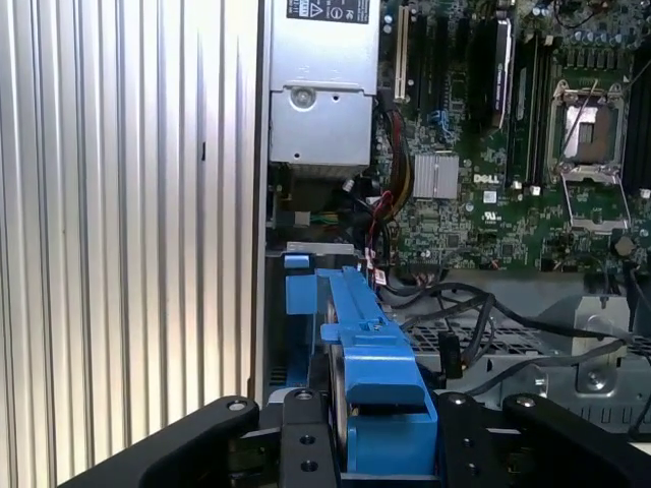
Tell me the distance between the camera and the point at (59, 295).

approximately 434 mm

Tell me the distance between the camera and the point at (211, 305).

approximately 431 mm

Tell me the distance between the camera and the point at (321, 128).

approximately 254 mm

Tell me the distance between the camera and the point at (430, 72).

approximately 399 mm

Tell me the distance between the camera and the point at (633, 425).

approximately 350 mm

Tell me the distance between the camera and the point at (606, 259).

approximately 429 mm

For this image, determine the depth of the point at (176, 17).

approximately 405 mm

